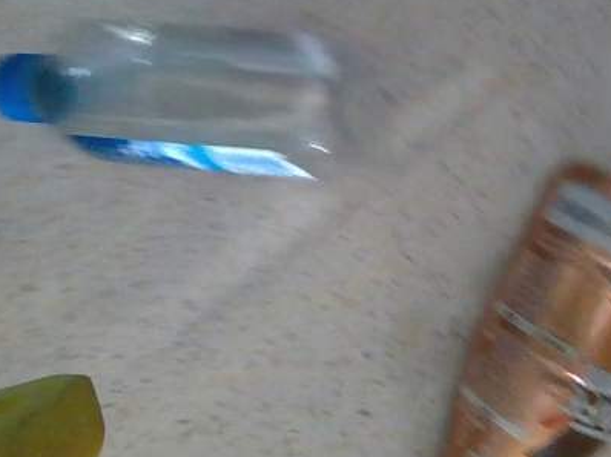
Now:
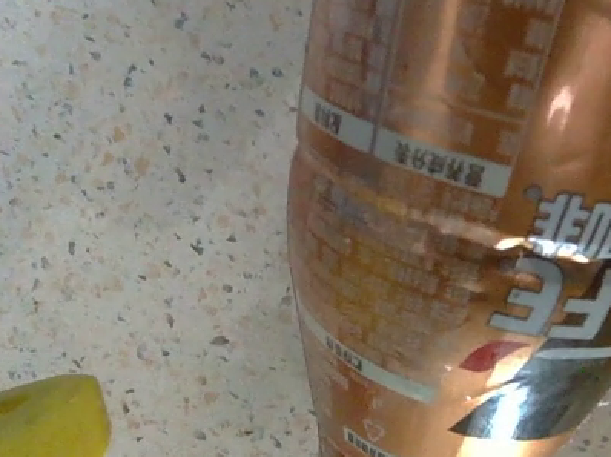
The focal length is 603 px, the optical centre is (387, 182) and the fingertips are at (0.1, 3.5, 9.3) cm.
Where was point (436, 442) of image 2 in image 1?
out of view
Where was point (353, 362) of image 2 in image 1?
[489, 414]
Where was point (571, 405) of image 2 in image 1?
out of view
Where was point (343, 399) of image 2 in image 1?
[474, 434]
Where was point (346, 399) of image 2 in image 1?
[476, 434]
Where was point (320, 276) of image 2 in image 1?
[485, 374]
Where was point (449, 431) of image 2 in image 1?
[522, 454]
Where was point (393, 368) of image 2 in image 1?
[509, 419]
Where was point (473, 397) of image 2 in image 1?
[539, 438]
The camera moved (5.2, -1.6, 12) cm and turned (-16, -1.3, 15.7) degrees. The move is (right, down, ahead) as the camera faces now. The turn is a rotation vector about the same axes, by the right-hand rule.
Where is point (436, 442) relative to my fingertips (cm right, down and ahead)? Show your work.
Match in image 1: out of view, so can't triangulate
Estimated depth ≈ 8.0 cm
Right of the camera = (x − centre x) × depth / focal length = (436 − 387) × 8.0 / 603 = 0.7 cm
Down from the camera = (y − centre y) × depth / focal length = (442 − 182) × 8.0 / 603 = 3.4 cm
Offset = (right, down, depth) − fingertips = (0.7, 3.4, 8.0) − (0.1, 3.5, 9.3) = (0.6, -0.1, -1.3) cm
Would the fingertips close on that exact spot? yes
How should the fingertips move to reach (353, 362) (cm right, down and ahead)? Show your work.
Match in image 1: (489, 414)
Lens distortion: small
With the camera's turn undone = (489, 414) rotated by (16, 1.3, -15.7) degrees = (531, 202)
Shift in x = 531 − 353 = 178 px
Pixels from centre = 531 − 387 = 144 px
Depth = (focal length × move right − pixels from centre × move ahead) / shift = (603 × 5.2 − 144 × 12) / 178 = (3135.6 − 1728) / 178 = 1407.6 / 178 = 7.9 cm
Right of the camera = (x − centre x) × depth / focal length = (353 − 387) × 7.9 / 603 = -0.4 cm
Down from the camera = (y − centre y) × depth / focal length = (362 − 182) × 7.9 / 603 = 2.4 cm
Offset = (right, down, depth) − fingertips = (-0.4, 2.4, 7.9) − (0.1, 3.5, 9.3) = (-0.5, -1.1, -1.4) cm
Would the fingertips close on that exact spot? maybe
